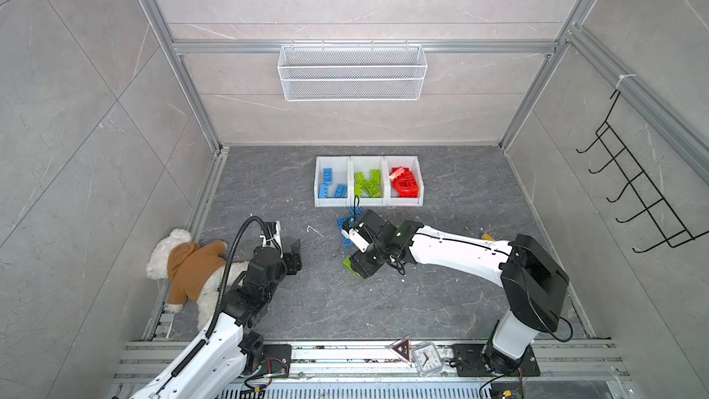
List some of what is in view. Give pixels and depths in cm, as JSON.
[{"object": "white wire mesh basket", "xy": [398, 77], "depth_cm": 90.0}]
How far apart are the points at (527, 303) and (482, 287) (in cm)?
45.5
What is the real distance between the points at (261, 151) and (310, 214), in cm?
36.2
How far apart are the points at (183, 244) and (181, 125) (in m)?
0.423
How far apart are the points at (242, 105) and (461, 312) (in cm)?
99.0
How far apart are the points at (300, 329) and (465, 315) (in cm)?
44.6
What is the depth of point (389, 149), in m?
1.217
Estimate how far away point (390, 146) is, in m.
1.240
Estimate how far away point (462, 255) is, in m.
0.526
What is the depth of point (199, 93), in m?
1.084
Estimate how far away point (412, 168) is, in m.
1.117
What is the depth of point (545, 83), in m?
1.024
